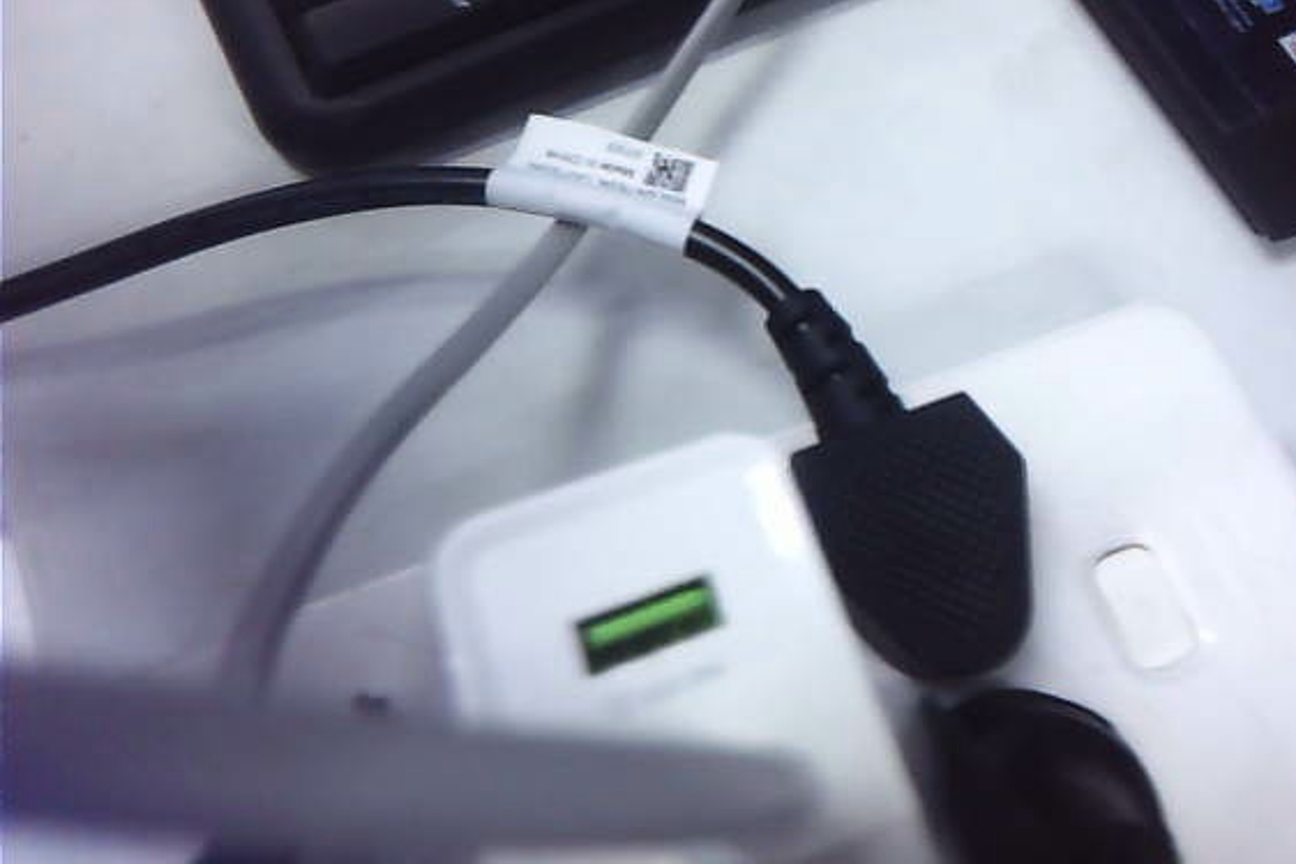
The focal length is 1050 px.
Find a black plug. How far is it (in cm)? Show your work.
Location: (914, 494)
Edge pixels: (861, 346), (986, 668)
Size in pixels = √((986 − 861)² + (668 − 346)²) = 345 px
Actual size ≈ 4.8 cm
Depth = focal length × actual size ÷ size in pixels = 1050 × 4.8 ÷ 345 = 14.6 cm
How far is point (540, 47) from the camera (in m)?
0.206
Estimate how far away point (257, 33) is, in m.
0.202
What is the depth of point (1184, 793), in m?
0.140
